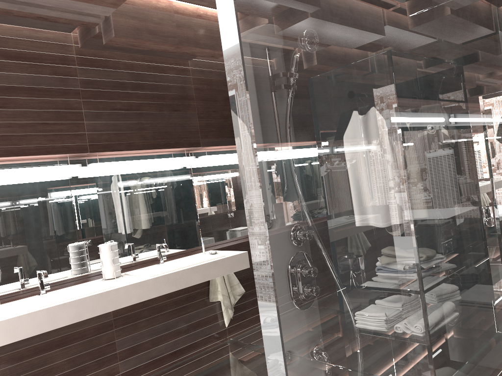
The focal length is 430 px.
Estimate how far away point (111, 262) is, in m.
3.05
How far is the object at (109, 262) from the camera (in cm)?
310.9
